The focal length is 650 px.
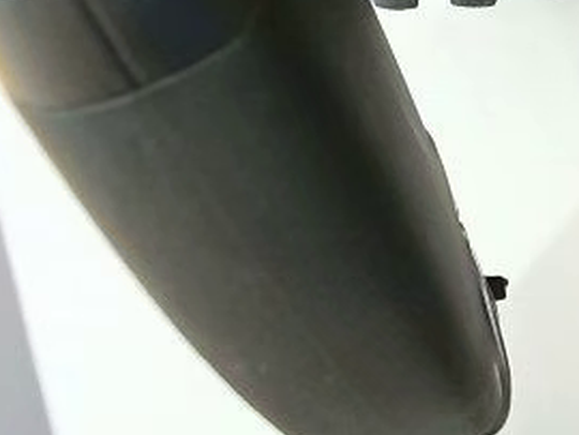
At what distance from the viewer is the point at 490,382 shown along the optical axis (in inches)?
3.66

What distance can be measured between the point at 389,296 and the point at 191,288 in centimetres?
2.0

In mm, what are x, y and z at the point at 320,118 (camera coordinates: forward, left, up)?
(60, -3, 9)

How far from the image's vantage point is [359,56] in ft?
0.206

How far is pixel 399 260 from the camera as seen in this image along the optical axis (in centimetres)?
7.2

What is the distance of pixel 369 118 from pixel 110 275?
0.328 metres

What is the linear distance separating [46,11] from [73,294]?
1.073 ft

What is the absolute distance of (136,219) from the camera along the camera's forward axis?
0.214ft

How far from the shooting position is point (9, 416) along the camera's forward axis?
0.334m

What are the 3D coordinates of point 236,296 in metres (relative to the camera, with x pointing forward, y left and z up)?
(0.069, 0.005, -0.007)

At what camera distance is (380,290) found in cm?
7.2

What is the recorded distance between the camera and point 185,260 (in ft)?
0.219

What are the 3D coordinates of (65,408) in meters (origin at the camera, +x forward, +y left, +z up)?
(0.345, 0.098, -0.084)

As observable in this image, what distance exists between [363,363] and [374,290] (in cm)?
1.0

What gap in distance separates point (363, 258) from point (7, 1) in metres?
0.038

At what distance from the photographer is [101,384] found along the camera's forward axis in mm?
355

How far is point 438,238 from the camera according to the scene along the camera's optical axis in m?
0.076
